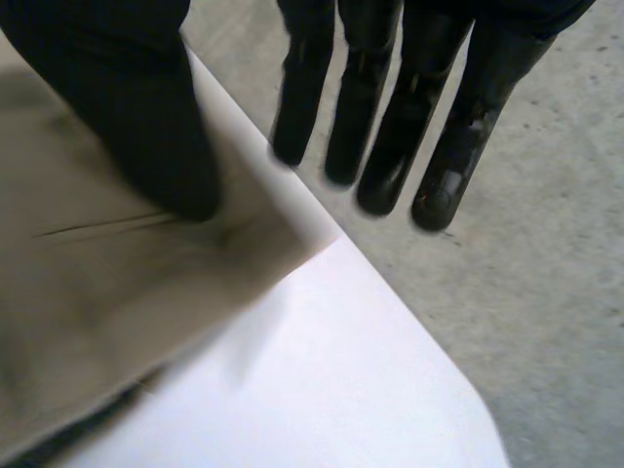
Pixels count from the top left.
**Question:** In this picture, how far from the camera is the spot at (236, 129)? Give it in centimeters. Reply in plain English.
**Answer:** The distance between the lens and the spot at (236, 129) is 46.8 centimeters.

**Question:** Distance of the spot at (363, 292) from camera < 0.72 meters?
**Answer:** Yes

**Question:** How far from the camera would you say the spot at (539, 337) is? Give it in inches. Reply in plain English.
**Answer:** Along the camera's viewing axis, the spot at (539, 337) is 20.7 inches out.

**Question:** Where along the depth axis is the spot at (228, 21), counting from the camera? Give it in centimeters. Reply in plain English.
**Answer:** Along the camera's viewing axis, the spot at (228, 21) is 51.6 centimeters out.

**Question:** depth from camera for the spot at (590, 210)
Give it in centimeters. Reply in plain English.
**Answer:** From the lens, the spot at (590, 210) is about 47.3 centimeters away.

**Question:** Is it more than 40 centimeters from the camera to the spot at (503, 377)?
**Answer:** Yes

